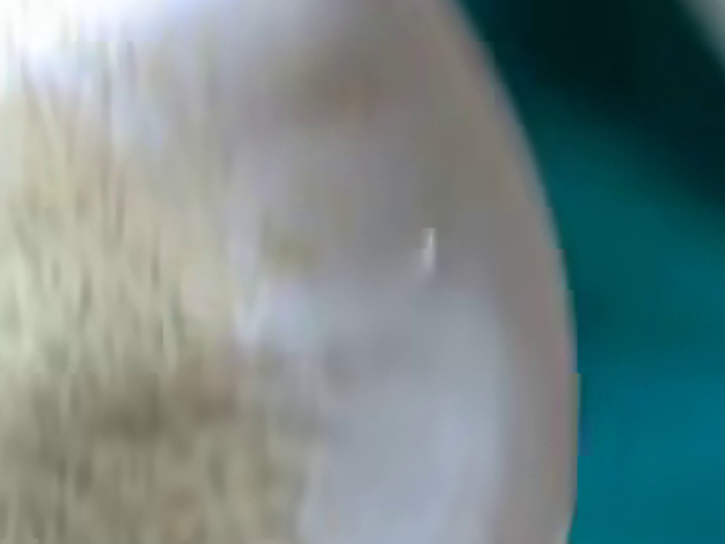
The plate at (469, 395) has a depth from the camera of 12 cm.
The camera sees pixel (374, 195) at a depth of 12 cm.
The distance from the camera to pixel (633, 133) is 11 cm.
Along the camera's viewing axis, pixel (47, 534) is 14 cm out.
The distance from the camera to pixel (713, 529) is 12 cm.
Measured from the camera, pixel (6, 306) is 13 cm away.
The depth of pixel (143, 97) is 13 cm.
